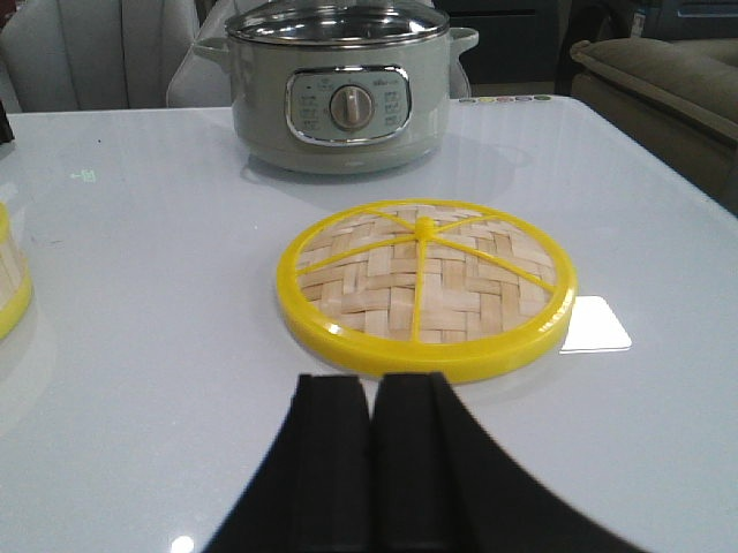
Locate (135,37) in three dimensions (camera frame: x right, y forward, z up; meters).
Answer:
(-0.569, 1.418, 0.560)

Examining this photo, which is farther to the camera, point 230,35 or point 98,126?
point 98,126

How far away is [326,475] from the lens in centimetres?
8.1

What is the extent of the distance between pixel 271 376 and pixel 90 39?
1.401 m

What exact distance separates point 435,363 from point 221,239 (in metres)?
0.253

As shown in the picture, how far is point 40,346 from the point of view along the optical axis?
0.383 m

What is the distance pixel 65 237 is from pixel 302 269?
0.244 m

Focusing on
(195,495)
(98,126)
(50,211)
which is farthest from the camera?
(98,126)

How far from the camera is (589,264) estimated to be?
1.510 feet

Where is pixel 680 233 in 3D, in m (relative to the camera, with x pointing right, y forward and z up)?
(0.276, 0.500, 0.026)

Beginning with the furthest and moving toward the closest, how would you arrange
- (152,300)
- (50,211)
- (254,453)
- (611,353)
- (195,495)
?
(50,211) → (152,300) → (611,353) → (254,453) → (195,495)

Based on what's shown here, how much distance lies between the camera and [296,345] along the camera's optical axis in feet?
1.248

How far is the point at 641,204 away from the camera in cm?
55.0

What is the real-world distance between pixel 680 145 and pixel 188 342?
1197 millimetres

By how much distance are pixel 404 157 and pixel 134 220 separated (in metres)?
0.274

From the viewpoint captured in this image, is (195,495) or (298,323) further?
(298,323)

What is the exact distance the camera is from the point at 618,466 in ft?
0.966

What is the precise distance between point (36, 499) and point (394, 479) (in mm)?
274

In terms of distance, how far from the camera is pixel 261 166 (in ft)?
2.125

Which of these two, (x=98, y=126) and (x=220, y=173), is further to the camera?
(x=98, y=126)

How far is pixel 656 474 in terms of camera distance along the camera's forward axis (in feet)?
0.951

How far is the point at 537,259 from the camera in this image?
16.40 inches

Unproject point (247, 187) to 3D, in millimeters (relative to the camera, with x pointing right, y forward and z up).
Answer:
(-124, 599, 81)
